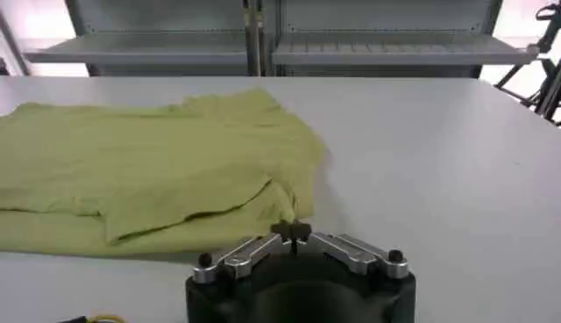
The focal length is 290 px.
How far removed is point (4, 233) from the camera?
0.839ft

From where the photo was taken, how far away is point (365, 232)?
24.5 cm

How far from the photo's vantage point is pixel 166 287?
8.18 inches

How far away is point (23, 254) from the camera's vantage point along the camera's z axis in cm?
24.2

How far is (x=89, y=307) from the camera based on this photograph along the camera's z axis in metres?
0.197

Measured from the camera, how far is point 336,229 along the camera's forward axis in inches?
9.82

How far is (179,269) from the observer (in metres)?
0.222
